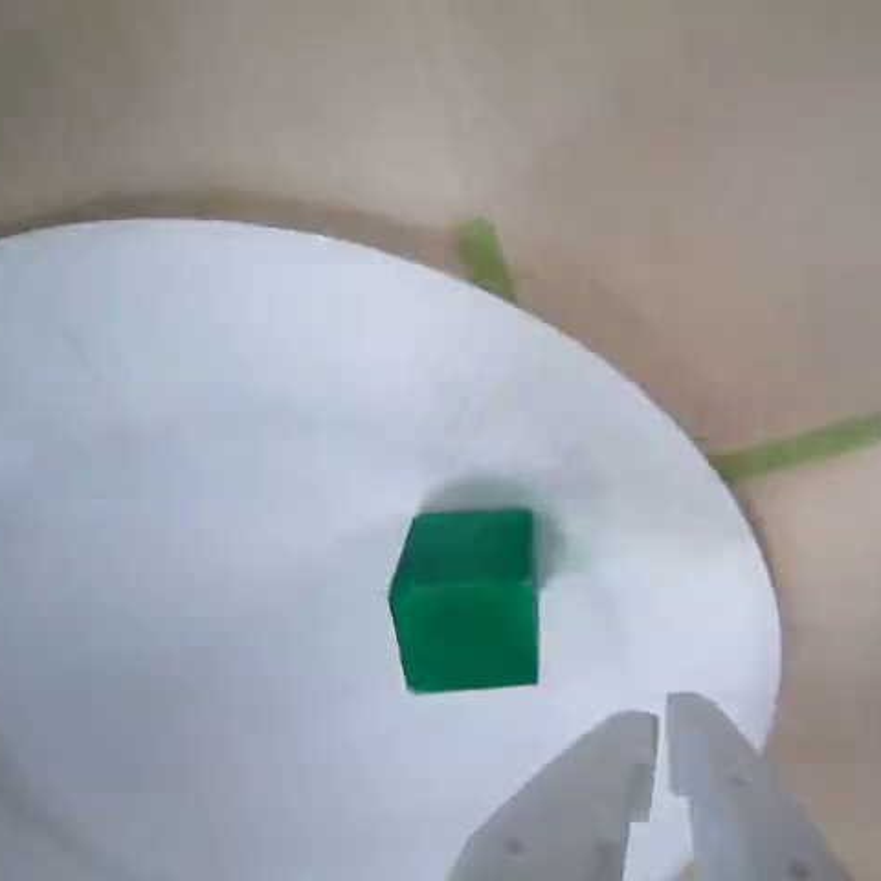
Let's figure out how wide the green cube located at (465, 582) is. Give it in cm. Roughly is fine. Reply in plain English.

The physical width of the green cube located at (465, 582) comes out to 2 centimetres.

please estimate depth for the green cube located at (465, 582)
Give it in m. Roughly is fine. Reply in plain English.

From where the picture was taken, the green cube located at (465, 582) is about 0.09 metres away.

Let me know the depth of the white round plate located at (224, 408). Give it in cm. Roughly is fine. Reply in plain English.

From the lens, the white round plate located at (224, 408) is about 9 centimetres away.

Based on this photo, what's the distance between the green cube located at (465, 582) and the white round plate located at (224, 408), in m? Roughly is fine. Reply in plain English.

The estimated distance from the white round plate located at (224, 408) to the green cube located at (465, 582) is 0.04 metres.

